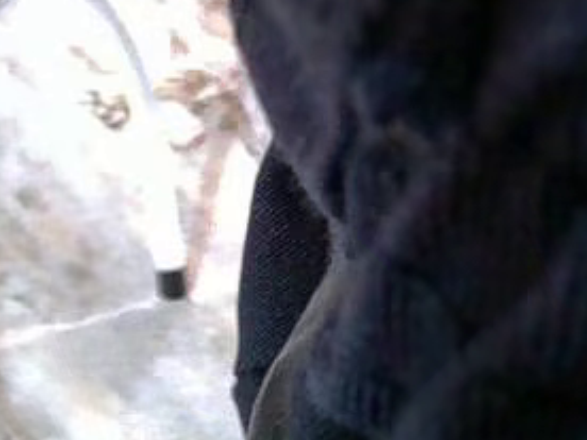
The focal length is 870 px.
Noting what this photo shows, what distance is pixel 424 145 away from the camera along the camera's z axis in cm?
6.6

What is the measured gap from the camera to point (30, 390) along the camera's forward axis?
96.8cm

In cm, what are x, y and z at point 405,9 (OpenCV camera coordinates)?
(0.8, -1.6, 6.3)

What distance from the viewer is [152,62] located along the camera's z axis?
94.7cm

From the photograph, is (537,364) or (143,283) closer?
(537,364)

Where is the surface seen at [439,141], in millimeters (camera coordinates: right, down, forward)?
(11, -6, 65)

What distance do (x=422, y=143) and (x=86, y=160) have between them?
3.076 feet

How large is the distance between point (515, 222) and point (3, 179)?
1.028m

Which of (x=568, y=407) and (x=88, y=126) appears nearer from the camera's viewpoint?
(x=568, y=407)

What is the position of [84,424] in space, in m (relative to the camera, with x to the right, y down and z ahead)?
(-0.208, 0.204, 0.927)

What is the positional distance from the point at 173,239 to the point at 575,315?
0.808 metres

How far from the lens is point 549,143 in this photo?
0.060 metres

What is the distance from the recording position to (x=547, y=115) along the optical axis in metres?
0.060

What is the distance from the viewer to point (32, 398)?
0.965 meters

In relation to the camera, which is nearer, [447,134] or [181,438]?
[447,134]

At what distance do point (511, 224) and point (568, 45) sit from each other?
0.54 inches

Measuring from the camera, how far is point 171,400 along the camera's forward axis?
0.877 m

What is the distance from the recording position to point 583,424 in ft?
0.203

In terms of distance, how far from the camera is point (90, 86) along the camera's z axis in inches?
38.75
